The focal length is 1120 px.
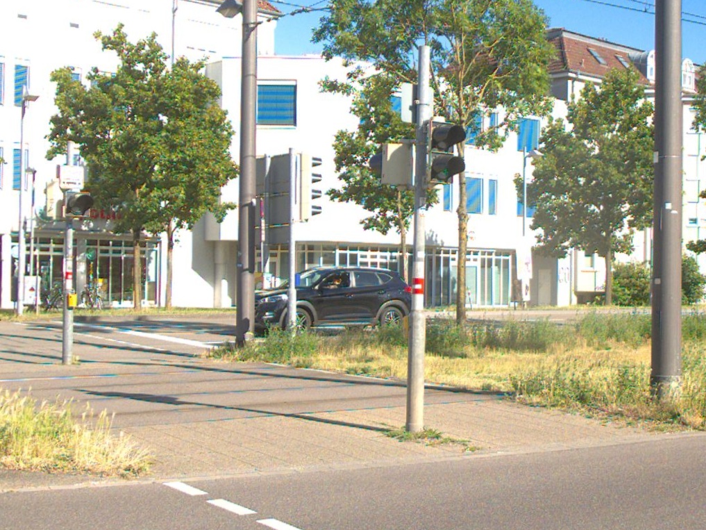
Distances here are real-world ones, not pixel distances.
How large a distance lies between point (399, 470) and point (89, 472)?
2.29 meters

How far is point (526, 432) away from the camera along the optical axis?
10806mm

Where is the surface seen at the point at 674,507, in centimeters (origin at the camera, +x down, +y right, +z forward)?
(155, 215, 742)

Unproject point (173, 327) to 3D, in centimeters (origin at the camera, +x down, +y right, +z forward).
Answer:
(156, -469, 2964)

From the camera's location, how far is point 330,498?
761 centimetres

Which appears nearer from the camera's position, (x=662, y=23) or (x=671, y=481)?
(x=671, y=481)

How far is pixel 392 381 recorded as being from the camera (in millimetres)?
15419

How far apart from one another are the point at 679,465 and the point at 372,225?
34.2 metres

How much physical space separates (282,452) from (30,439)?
6.74ft

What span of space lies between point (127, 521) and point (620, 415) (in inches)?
254

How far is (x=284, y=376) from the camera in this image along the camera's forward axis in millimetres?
16128

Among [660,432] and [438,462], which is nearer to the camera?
[438,462]

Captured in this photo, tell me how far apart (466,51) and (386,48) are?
10.6 feet

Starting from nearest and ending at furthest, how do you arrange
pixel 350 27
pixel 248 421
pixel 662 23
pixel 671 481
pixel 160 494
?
pixel 160 494 → pixel 671 481 → pixel 248 421 → pixel 662 23 → pixel 350 27

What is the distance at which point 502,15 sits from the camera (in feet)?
75.2

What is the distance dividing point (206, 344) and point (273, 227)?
1570 cm

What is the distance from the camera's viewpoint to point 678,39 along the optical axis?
40.1ft

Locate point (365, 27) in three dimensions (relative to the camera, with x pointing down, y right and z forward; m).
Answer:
(-4.31, 0.24, 21.35)

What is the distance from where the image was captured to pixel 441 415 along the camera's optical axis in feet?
37.5

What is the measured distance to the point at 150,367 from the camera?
689 inches

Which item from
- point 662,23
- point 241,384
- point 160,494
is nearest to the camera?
point 160,494

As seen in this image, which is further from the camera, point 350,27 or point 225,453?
point 350,27

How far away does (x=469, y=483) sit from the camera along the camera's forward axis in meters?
8.17
